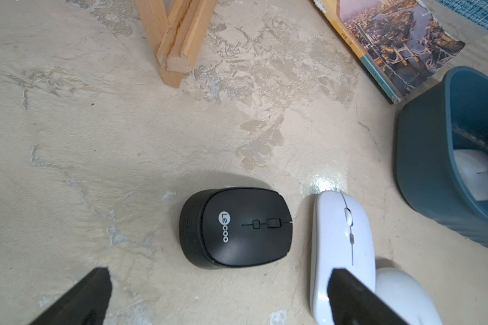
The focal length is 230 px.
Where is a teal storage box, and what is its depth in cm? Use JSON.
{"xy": [469, 114], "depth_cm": 28.0}
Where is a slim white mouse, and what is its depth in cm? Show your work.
Position in the image: (343, 245)
Endpoints: (311, 262), (374, 263)
Apparent size = sqrt((374 - 311)**2 + (263 - 262)**2) = 63 px
Actual size ~ 5.5 cm
Distance = focal length * actual size / apparent size = 230 * 5.5 / 63 = 20.1 cm
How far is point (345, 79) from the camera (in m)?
0.290
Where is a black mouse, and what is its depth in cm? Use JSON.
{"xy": [236, 222], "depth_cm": 17.2}
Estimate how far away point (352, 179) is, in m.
0.246
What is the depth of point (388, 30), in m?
0.324
